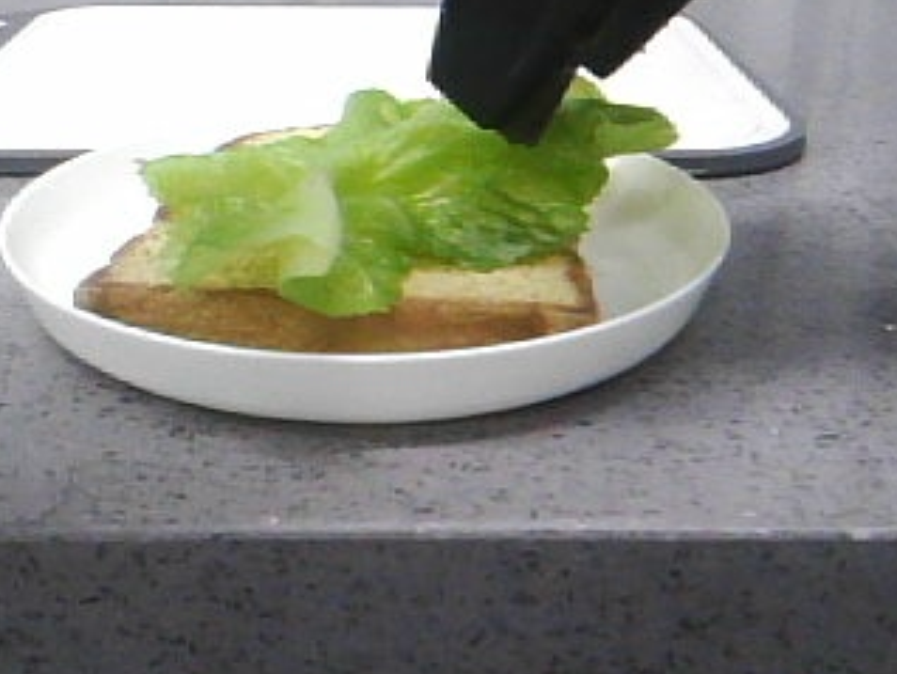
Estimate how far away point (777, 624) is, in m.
0.27
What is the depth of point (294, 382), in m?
0.28
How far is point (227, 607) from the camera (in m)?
0.26
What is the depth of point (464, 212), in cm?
33.4
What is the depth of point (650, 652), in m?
0.27
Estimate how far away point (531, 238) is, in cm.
32.6
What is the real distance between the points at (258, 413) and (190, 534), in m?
0.04
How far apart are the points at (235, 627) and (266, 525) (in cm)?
2.2
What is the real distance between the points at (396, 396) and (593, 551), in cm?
5.1
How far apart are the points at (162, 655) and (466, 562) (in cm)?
6.2
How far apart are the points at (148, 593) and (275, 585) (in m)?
0.02
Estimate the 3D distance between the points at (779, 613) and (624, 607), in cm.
3.0
